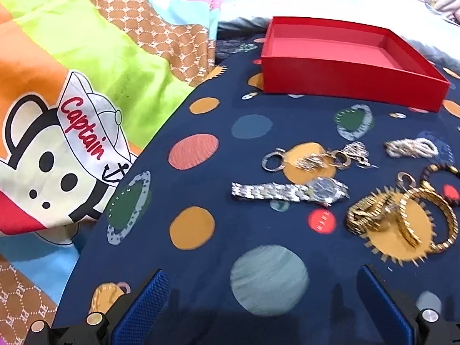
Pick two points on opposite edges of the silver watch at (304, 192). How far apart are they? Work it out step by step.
Real size ≈ 8.9 cm
Opposite edges: (231, 192), (347, 192)
Size in the image = 347 - 231 = 116 px
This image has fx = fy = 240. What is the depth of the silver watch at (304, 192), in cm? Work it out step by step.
Distance from the camera = focal length × real size / size in the image = 240 × 8.9 / 116 = 18.4 cm
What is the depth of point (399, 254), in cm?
14.5
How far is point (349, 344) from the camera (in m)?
0.116
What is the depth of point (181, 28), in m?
0.358
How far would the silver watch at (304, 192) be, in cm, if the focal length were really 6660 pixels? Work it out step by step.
Distance from the camera = focal length × real size / size in the image = 6660 × 8.9 / 116 = 511.0 cm
